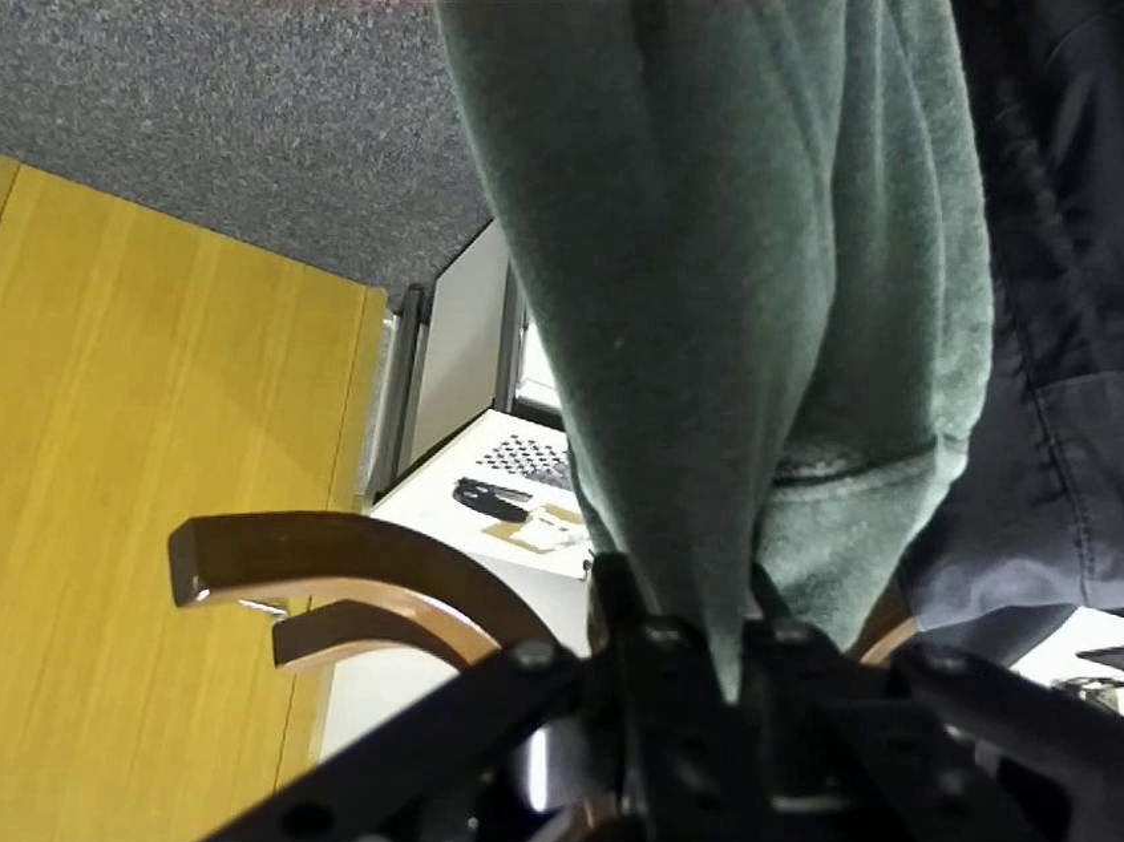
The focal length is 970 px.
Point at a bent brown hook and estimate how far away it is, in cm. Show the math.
Position in the image: (421, 599)
Edges: (173, 588), (511, 591)
Span in pixels = √((511 - 173)² + (591 - 588)²) = 338 px
Actual span ≈ 8.0 cm
Distance from the camera = focal length · actual span / span in pixels = 970 · 8.0 / 338 = 23.0 cm
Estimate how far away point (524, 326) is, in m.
1.748
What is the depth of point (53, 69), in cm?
199.4
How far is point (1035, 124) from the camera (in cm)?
26.5
